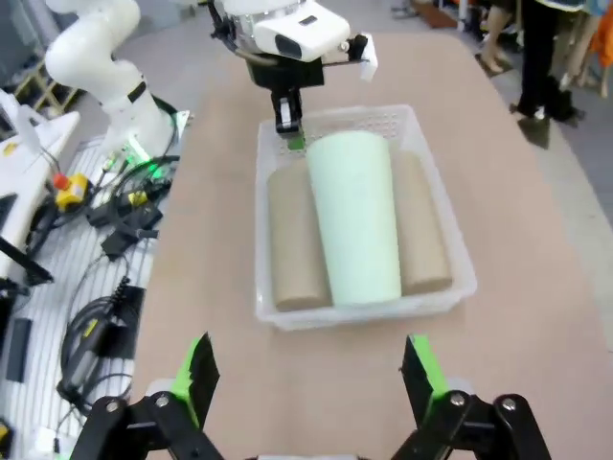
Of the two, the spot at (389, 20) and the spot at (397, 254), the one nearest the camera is the spot at (397, 254).
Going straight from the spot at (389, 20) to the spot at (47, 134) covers 257.6 cm.
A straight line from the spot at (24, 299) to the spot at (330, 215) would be 77.8 cm long.
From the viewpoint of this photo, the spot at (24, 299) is 62.7 cm away.
